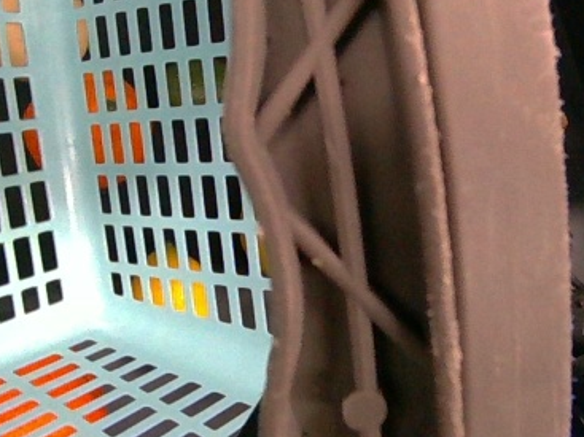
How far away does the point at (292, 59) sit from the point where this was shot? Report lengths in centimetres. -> 7.3 centimetres
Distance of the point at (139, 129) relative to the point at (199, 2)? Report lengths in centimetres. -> 7.5 centimetres
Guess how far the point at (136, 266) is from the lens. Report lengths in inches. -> 13.3 inches
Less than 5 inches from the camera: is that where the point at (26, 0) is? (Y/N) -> N
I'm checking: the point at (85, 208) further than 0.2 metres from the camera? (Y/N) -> Y
